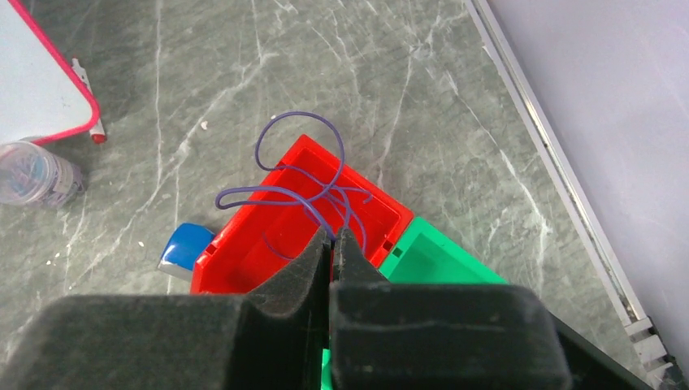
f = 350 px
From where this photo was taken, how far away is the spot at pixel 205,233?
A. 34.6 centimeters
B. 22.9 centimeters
A
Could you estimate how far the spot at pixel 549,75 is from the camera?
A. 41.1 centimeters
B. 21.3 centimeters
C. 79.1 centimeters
A
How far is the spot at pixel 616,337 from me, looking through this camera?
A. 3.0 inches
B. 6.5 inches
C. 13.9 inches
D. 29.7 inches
C
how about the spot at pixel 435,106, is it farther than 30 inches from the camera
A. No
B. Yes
A
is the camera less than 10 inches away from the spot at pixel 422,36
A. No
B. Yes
A
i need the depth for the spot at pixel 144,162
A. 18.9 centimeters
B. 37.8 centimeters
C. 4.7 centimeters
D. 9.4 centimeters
B
